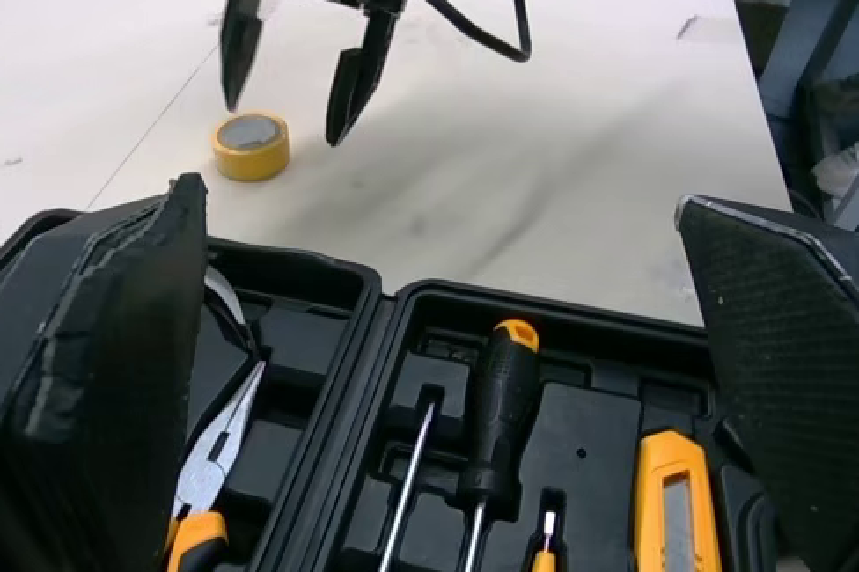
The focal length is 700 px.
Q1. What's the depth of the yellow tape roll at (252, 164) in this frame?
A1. 40 centimeters

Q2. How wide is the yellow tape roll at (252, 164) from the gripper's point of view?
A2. 4 centimeters

